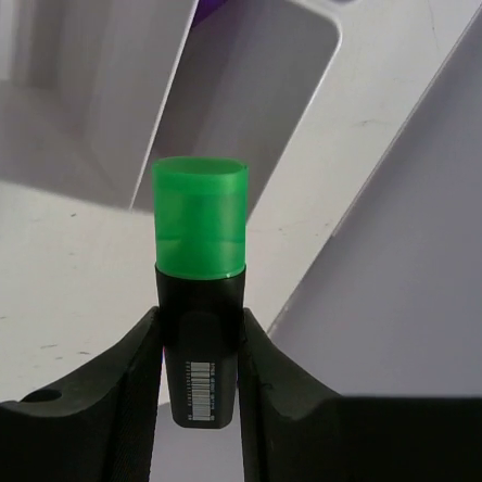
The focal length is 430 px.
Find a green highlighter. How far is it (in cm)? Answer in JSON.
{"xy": [201, 192], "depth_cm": 11.0}
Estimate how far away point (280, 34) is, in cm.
16.5
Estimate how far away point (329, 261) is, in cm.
58.2
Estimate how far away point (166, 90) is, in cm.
14.9
